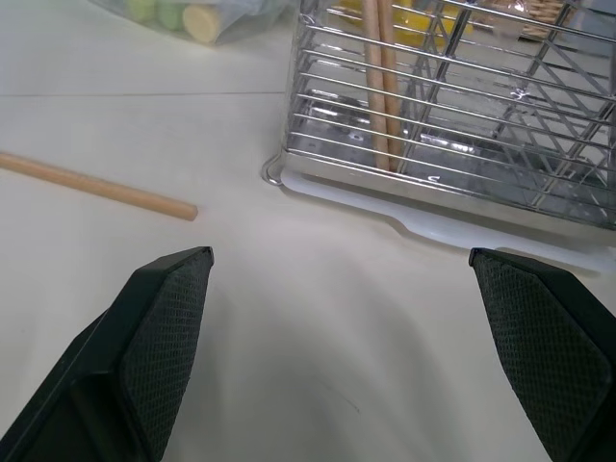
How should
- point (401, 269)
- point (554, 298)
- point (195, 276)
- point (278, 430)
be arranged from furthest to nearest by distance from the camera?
point (401, 269), point (278, 430), point (195, 276), point (554, 298)

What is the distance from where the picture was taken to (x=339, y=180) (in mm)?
214

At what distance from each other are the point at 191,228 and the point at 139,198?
3.2 cm

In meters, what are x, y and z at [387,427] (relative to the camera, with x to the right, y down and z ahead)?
(0.027, 0.067, 0.130)

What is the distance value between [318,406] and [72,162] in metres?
0.176

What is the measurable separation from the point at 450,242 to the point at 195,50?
283 millimetres

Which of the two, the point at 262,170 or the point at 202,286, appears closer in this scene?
the point at 202,286

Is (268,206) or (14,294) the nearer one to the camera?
(14,294)

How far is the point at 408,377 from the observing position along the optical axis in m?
0.145

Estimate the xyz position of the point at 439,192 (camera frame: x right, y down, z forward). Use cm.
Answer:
(7.2, -2.2, 20.8)

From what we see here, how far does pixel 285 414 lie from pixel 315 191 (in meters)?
0.127

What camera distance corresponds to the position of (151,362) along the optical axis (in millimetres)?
65

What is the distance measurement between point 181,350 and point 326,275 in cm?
10.5

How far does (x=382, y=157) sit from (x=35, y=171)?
178 millimetres

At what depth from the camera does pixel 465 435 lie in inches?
5.18

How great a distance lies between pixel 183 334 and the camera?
0.081m

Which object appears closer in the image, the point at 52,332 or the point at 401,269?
the point at 52,332

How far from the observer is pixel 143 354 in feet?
0.206

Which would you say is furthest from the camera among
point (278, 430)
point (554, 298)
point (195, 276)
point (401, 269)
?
point (401, 269)

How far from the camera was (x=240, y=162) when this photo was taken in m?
0.232

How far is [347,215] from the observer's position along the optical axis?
215 millimetres

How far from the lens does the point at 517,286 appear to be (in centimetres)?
8.1

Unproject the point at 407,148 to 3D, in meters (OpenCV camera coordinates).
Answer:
(0.052, -0.044, 0.199)
